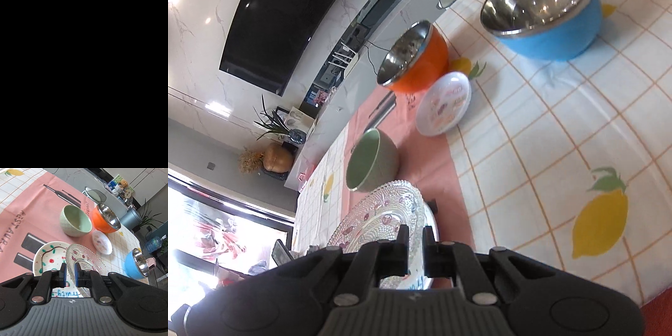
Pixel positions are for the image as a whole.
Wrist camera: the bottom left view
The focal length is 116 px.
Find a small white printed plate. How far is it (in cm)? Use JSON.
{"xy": [102, 241], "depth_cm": 40.4}
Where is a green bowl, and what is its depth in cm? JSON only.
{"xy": [76, 221], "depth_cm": 34.7}
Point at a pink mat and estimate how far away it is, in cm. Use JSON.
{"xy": [9, 221], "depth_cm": 23.2}
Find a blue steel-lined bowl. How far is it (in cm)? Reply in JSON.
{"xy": [135, 265], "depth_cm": 34.1}
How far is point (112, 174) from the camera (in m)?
1.45
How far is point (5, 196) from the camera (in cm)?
26.0
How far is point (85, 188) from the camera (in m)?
1.32
